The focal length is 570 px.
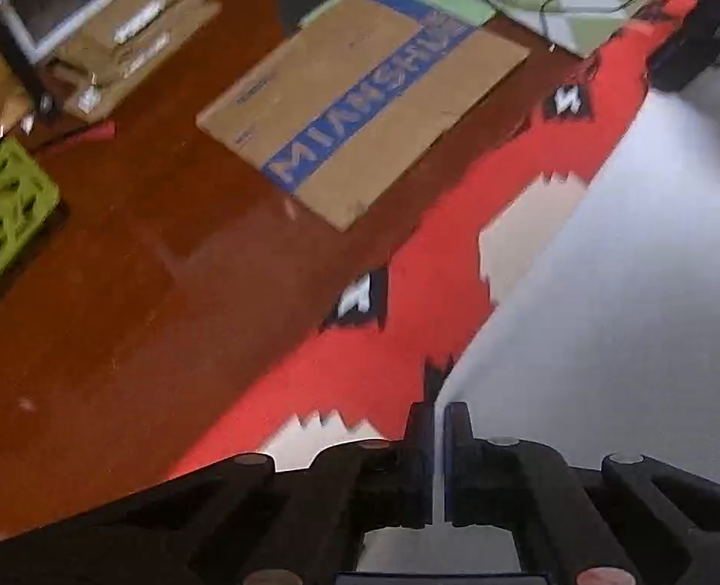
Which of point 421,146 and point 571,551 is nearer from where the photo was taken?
point 571,551

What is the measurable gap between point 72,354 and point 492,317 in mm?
817

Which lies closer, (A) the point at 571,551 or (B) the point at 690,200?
(A) the point at 571,551

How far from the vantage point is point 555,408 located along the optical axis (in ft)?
0.526

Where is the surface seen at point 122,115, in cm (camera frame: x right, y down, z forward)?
(-50.4, -35.9, 106.0)

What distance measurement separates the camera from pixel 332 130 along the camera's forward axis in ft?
3.026

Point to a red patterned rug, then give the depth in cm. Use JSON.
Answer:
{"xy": [503, 182], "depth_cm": 21.1}

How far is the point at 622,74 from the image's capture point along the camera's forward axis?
0.755 ft

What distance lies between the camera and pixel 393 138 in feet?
2.922

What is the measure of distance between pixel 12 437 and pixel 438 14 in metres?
1.085

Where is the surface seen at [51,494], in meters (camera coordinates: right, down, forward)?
(-0.473, 0.298, 0.719)

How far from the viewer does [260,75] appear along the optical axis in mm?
1026

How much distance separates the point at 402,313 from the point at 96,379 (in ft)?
2.441

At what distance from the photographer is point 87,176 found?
3.270ft

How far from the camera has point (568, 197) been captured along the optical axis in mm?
204

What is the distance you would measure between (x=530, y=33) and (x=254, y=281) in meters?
0.691

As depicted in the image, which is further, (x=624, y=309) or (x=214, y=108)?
(x=214, y=108)

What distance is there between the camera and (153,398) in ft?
2.500
